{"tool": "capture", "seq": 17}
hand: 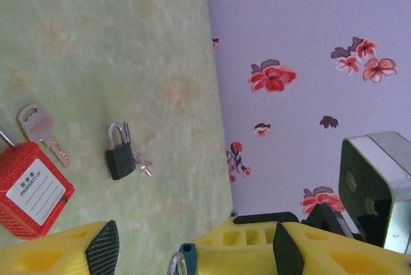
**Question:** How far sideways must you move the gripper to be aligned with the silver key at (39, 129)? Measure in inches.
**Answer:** About 4.2 inches to the left.

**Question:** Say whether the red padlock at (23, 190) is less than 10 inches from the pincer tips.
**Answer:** yep

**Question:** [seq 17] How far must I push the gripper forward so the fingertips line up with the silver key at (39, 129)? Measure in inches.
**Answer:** Around 3.5 inches to go.

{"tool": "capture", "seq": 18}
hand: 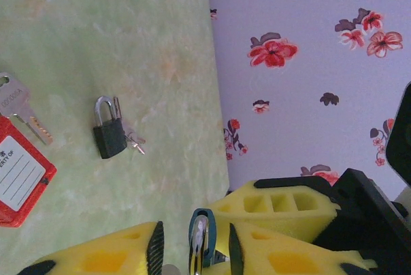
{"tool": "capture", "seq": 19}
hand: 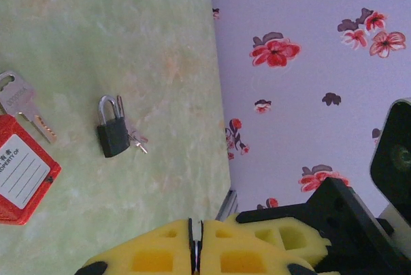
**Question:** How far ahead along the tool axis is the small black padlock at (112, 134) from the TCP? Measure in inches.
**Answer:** About 5.1 inches along the axis.

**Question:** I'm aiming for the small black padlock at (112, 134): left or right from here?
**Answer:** Hmm, left.

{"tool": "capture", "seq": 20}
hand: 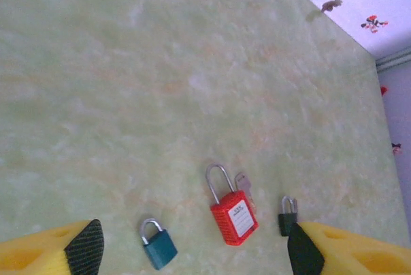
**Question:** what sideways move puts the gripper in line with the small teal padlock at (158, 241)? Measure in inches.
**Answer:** I'd say 1.3 inches to the left.

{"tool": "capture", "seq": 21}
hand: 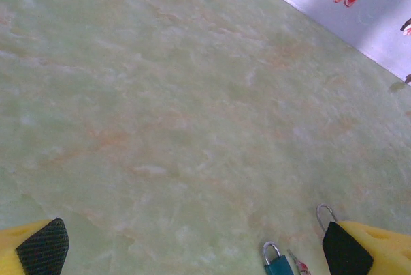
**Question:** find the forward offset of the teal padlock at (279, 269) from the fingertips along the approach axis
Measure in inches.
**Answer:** 3.4 inches more.

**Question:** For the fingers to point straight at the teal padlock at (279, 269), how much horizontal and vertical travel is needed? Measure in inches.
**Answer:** Slide 3.0 inches to the right and 6.1 inches down.

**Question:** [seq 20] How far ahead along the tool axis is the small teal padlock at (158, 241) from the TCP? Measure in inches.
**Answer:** About 3.5 inches.

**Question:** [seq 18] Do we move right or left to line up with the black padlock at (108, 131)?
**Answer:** Left for the black padlock at (108, 131).

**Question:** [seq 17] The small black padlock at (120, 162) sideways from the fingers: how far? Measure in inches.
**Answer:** I'd say 2.8 inches to the left.

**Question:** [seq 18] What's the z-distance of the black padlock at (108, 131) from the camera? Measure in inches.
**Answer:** Estimated at 8.9 inches.

